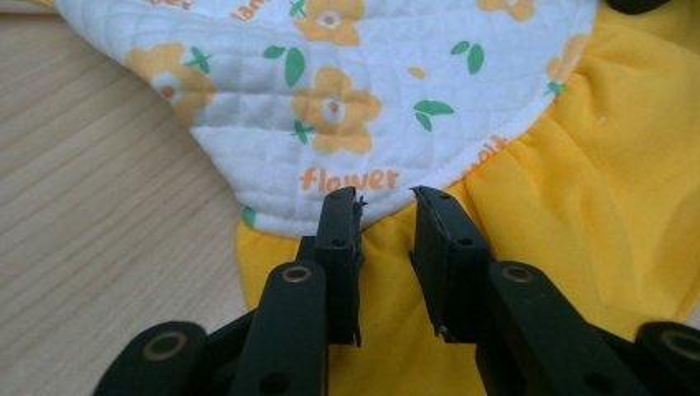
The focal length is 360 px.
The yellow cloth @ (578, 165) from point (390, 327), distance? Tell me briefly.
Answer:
The distance is about 7.3 cm.
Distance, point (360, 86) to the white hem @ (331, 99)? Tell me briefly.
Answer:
Straight line: 1.2 cm.
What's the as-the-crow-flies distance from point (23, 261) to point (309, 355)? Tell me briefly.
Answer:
It's about 10.9 cm.
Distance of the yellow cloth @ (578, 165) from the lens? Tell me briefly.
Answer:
Its depth is about 10.5 cm.
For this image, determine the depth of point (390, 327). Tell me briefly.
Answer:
Approximately 8.7 cm.
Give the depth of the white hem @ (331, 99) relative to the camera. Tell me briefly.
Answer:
I'd say 10.2 cm.
